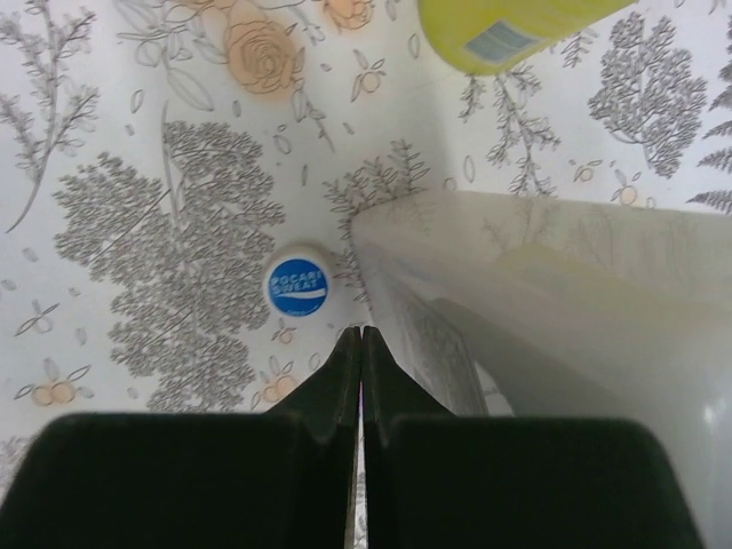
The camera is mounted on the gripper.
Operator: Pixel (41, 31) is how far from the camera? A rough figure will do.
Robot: roughly 16 centimetres
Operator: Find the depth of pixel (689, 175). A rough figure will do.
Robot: roughly 22 centimetres
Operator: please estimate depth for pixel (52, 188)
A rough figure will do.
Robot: roughly 17 centimetres
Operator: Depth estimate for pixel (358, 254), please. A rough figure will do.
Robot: roughly 19 centimetres
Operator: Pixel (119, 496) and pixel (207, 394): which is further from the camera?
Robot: pixel (207, 394)
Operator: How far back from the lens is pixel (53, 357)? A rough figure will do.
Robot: roughly 19 centimetres
